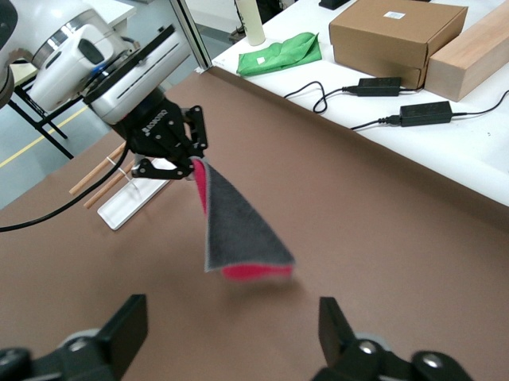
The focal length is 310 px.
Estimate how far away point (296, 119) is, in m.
0.873
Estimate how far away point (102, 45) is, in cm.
31.4
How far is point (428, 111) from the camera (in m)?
0.734
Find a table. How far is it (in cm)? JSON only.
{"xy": [159, 278], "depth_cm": 68.3}
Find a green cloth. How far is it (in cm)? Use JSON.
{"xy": [278, 55], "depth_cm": 105.5}
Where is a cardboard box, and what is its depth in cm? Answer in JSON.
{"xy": [393, 36], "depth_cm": 77.3}
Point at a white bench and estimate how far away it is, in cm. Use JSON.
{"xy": [445, 134], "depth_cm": 71.0}
